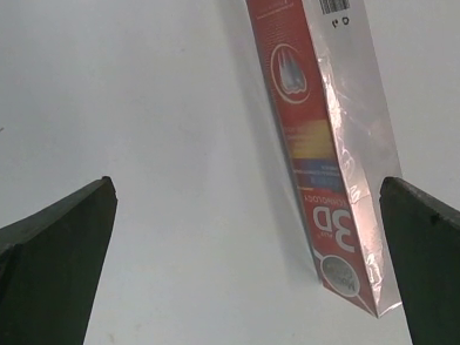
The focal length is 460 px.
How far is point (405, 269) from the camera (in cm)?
12.7
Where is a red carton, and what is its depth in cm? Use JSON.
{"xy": [316, 54], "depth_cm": 23.4}
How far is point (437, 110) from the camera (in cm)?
35.3
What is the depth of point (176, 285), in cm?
26.1
